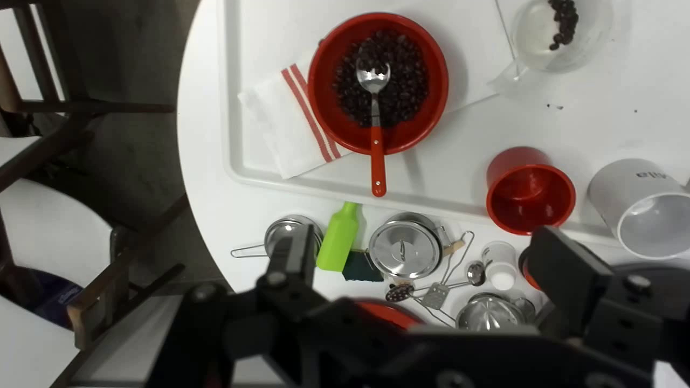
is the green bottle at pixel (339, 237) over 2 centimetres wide Yes
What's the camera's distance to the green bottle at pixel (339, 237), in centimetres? It's about 59.7 centimetres away.
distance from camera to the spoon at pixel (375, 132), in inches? Depth: 19.3 inches.
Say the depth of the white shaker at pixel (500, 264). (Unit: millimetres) Maybe 531 millimetres.
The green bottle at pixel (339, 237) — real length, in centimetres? around 11.2 centimetres
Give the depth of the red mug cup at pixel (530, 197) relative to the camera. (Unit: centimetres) Roughly 51.8 centimetres.
